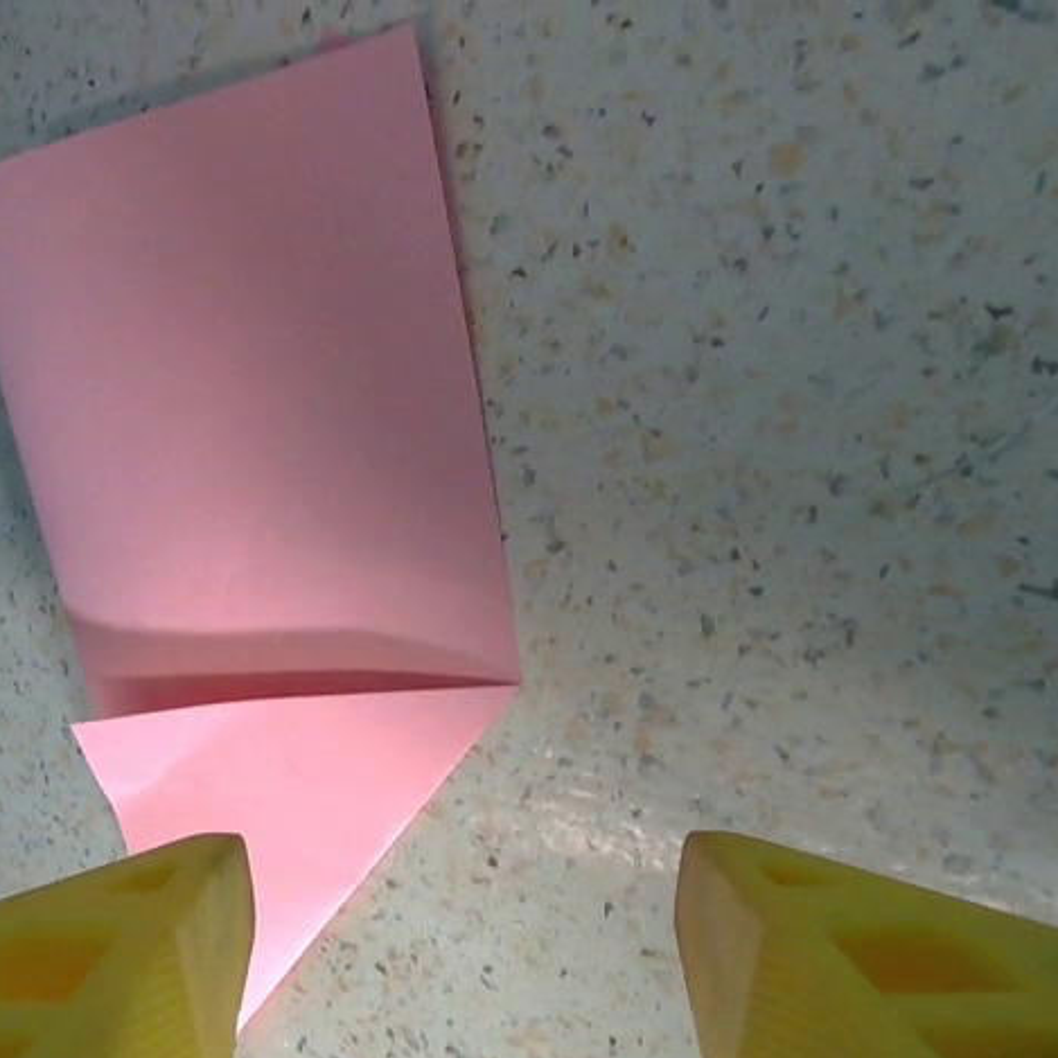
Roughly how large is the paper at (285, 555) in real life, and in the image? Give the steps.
True span ~ 15.3 cm
Edges: (177, 103), (363, 875)
Span in pixels = sqrt((363 - 177)**2 + (875 - 103)**2) = 794 px
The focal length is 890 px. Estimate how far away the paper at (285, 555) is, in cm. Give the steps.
Distance = focal length * true span / span in pixels = 890 * 15.3 / 794 = 17.1 cm
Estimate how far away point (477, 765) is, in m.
0.155
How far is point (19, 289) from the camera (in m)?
0.196
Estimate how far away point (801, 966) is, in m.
0.064
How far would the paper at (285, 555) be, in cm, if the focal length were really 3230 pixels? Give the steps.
Distance = focal length * true span / span in pixels = 3230 * 15.3 / 794 = 62.2 cm
